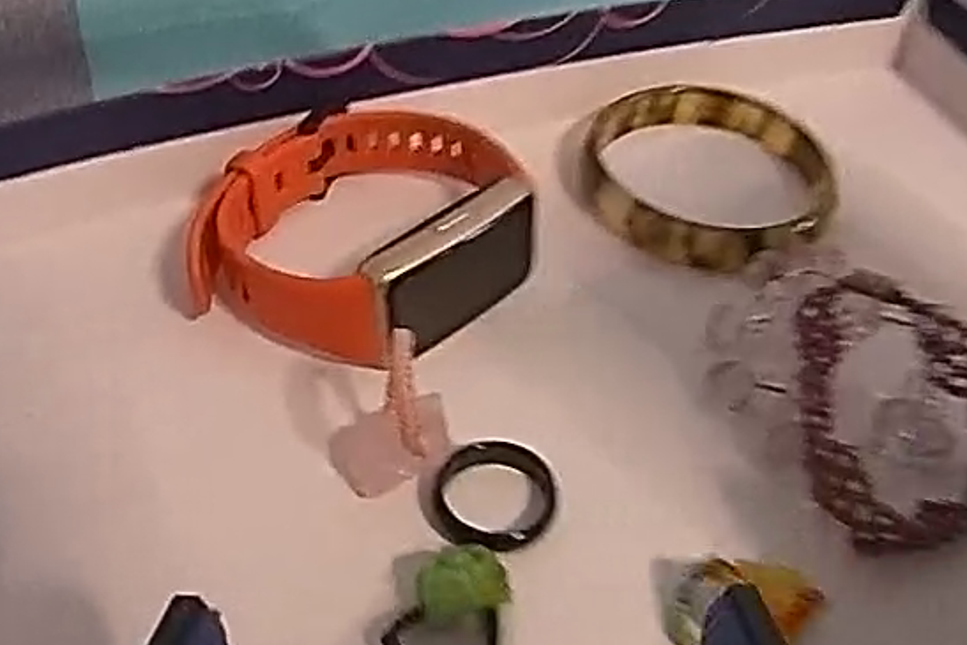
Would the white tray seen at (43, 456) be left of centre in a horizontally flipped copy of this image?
No.
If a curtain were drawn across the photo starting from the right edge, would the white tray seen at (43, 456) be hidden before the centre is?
No.
